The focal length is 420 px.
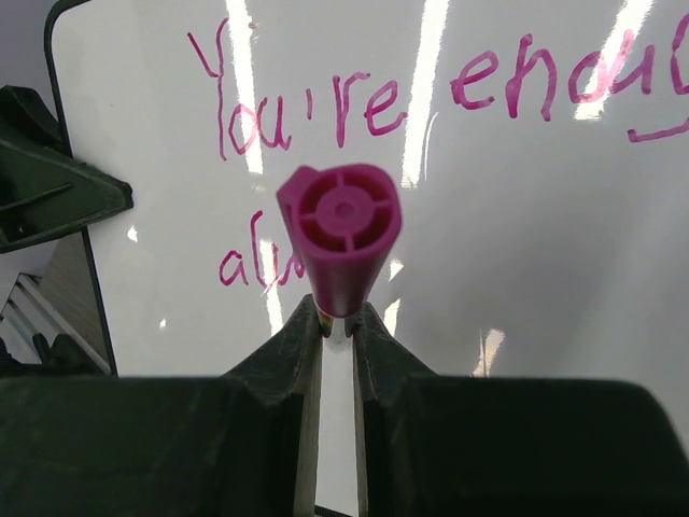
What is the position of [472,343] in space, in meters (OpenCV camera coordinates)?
(0.052, 0.035, 0.174)

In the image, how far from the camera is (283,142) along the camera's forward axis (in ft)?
0.647

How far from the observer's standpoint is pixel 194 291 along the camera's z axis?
243 millimetres

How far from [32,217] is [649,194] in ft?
1.029

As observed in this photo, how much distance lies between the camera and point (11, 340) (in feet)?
1.986

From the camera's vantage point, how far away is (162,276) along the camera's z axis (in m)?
0.252

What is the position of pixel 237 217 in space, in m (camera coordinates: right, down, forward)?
(-0.056, -0.021, 0.218)

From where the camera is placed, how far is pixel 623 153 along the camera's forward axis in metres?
0.139

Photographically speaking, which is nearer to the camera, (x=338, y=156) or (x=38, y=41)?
(x=338, y=156)

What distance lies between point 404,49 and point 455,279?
0.093m

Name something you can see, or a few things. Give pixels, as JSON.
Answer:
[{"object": "pink marker", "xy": [340, 231]}]

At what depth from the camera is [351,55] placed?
0.574ft

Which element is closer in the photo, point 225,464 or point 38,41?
point 225,464

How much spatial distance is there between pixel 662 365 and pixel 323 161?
0.151 meters

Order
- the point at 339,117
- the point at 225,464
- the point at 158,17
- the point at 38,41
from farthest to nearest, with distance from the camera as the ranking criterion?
1. the point at 38,41
2. the point at 158,17
3. the point at 339,117
4. the point at 225,464

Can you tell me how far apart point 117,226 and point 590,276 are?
25.4 centimetres

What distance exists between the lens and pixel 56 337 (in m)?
0.522

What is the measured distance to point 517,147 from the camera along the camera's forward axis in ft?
0.500
